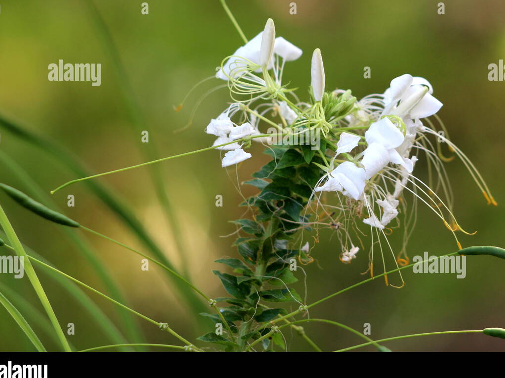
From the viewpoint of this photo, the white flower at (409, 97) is 16in away.
